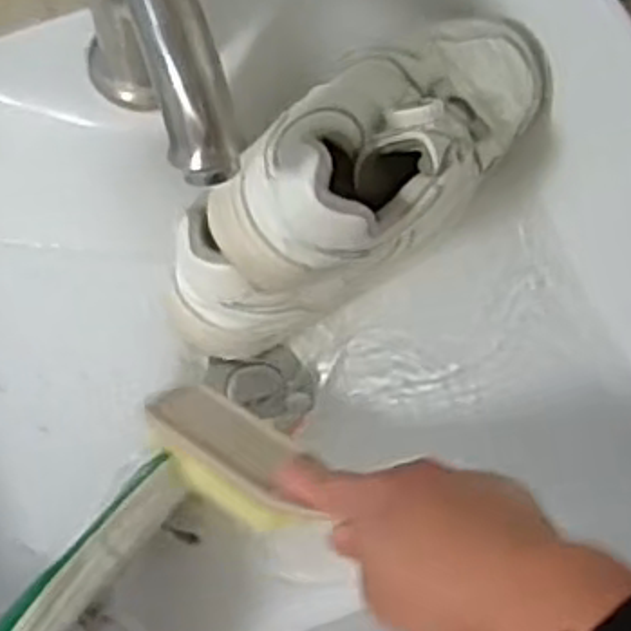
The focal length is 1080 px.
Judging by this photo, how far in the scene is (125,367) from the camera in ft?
1.909

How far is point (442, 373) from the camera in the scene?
585 mm

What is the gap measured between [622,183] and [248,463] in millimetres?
247

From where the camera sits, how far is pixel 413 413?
1.878ft

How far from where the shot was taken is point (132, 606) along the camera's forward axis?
49.3 cm

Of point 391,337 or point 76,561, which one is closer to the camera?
point 76,561

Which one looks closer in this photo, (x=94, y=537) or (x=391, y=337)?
(x=94, y=537)

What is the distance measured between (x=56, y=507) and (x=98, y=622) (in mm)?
102

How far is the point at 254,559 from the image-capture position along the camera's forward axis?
52.2cm

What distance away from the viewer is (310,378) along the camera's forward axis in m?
0.586

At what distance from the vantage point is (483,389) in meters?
0.578

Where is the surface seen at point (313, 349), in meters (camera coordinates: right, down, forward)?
(-0.001, 0.019, 0.595)

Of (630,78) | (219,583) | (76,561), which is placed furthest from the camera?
(630,78)

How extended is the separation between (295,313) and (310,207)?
0.350 ft

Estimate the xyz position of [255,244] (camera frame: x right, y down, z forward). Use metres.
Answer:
(-0.028, -0.032, 0.495)

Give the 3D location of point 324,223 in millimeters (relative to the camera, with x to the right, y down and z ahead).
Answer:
(4, -39, 467)

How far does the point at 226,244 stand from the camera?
505 mm

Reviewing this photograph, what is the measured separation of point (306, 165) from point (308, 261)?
0.166ft

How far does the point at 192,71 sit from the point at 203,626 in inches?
9.89

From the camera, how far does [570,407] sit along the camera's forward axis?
56.5cm

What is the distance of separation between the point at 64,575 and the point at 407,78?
11.54 inches

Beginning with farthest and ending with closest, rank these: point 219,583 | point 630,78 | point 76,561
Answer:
point 630,78 → point 219,583 → point 76,561
